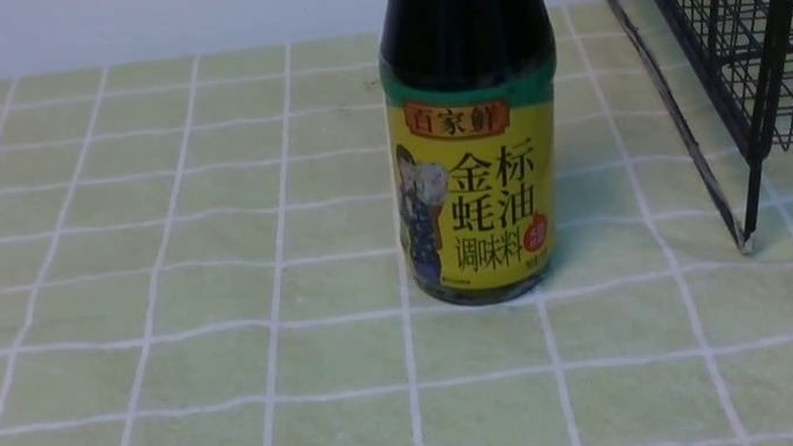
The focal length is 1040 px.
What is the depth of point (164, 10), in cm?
53.7
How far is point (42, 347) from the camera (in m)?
0.381
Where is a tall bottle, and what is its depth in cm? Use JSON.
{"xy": [467, 28], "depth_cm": 30.6}
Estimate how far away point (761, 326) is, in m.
0.344
